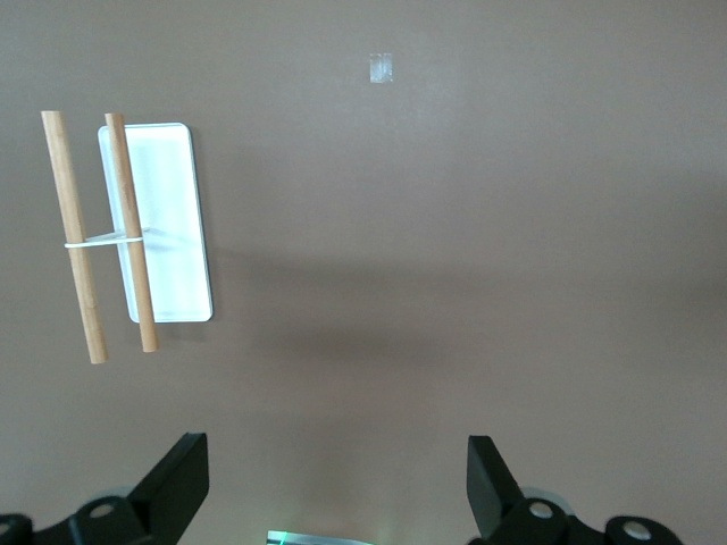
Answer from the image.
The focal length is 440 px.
<question>Of the spot at pixel <56, 400> and the spot at pixel <432, 60>, which one is farther from the camera? Reply in plain English.</question>
<answer>I think the spot at pixel <56, 400>.</answer>
<question>What is the distance between the camera and the spot at pixel <350, 51>? Reply in plain English.</question>
<answer>Estimated at 0.486 meters.</answer>
<question>If you measured straight from the spot at pixel <56, 400> to the spot at pixel <408, 311> with a ruler, what would you get? Reply in plain English.</question>
<answer>My estimate is 0.504 meters.</answer>
<question>What is the depth value of the spot at pixel <122, 295>? Reply in plain English.</question>
<answer>0.566 meters, roughly.</answer>
<question>Depth estimate for the spot at pixel <644, 497>, please. Reply in plain English.</question>
<answer>Approximately 0.610 meters.</answer>
<question>Along the viewing direction, how far away is the spot at pixel <408, 311>? Reply in plain English.</question>
<answer>Looks like 0.557 meters.</answer>
<question>Give the depth of the spot at pixel <303, 57> relative to the camera. Reply in plain English.</question>
<answer>About 0.489 meters.</answer>
